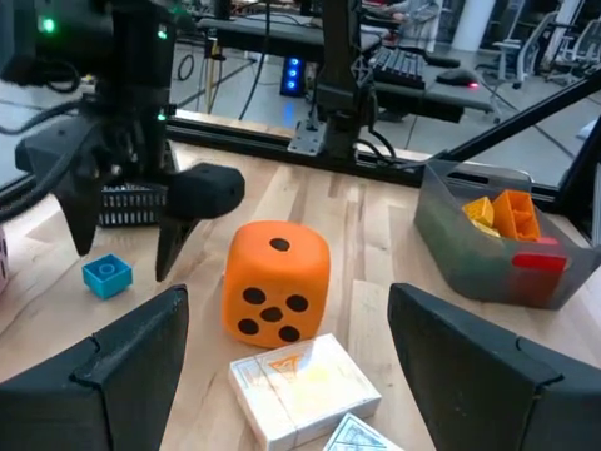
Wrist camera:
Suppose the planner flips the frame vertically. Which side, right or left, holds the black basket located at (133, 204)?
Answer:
Left.
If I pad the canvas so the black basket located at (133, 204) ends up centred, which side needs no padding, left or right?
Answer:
Right.
